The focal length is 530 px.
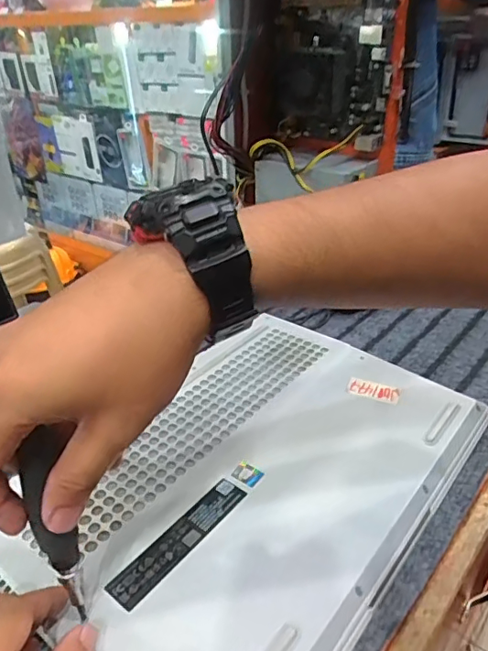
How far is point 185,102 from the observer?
4.656 ft

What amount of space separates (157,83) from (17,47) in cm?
67.4

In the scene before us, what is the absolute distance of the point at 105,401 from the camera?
21.4cm

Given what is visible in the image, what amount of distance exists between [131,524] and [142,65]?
139.1 cm

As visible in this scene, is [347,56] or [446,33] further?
[446,33]

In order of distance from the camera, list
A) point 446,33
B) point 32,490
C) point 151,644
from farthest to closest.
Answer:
1. point 446,33
2. point 151,644
3. point 32,490

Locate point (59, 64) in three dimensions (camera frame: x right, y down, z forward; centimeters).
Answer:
(-59.3, -83.7, 168.6)

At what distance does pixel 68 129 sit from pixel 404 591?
6.090 feet

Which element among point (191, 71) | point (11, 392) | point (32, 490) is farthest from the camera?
point (191, 71)

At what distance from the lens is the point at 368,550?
0.340m

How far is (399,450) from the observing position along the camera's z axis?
16.36 inches

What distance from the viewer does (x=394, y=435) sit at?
1.405ft

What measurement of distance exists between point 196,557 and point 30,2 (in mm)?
1824

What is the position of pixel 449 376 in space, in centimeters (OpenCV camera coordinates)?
(20.8, 5.2, 53.2)

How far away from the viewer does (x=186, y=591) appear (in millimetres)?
316

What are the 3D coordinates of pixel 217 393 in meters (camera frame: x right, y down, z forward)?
(-0.024, 0.061, 0.474)

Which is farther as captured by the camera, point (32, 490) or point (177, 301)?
point (32, 490)

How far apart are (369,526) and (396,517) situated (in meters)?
0.021

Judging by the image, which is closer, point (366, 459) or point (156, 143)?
point (366, 459)

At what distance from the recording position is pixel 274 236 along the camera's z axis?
0.221 m

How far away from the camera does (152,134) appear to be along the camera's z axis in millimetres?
1579

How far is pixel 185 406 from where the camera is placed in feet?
1.512

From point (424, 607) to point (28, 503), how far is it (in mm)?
249
